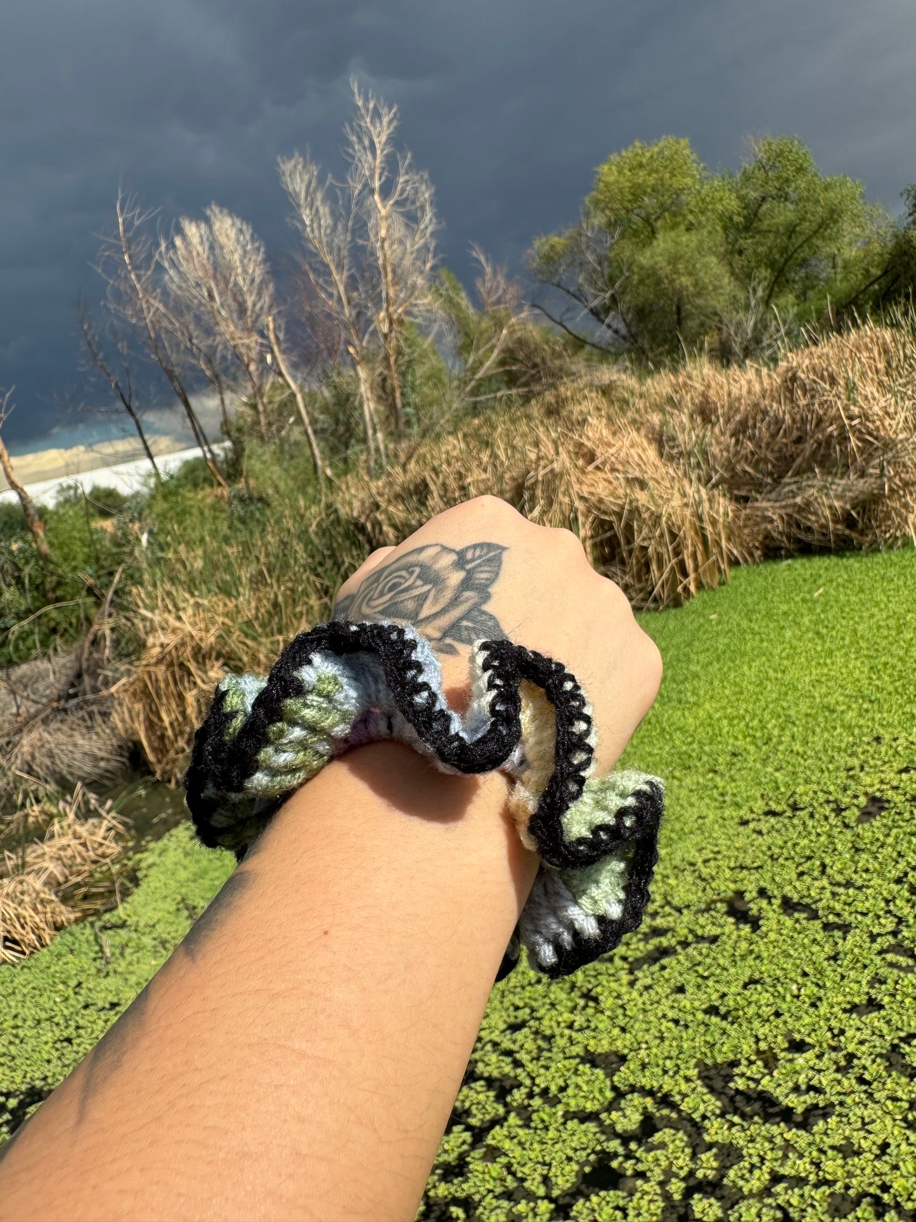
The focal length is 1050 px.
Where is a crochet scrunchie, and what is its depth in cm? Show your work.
Pixel: (489, 736)
Endpoints: (217, 685), (653, 846)
Span in pixels = √((653 − 217)² + (846 − 685)²) = 465 px
Physical span ≈ 11.5 cm
Depth = focal length × physical span ÷ span in pixels = 1050 × 11.5 ÷ 465 = 26.0 cm
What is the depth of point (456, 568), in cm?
32.4
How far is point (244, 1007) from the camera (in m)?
0.202
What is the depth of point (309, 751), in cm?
25.6
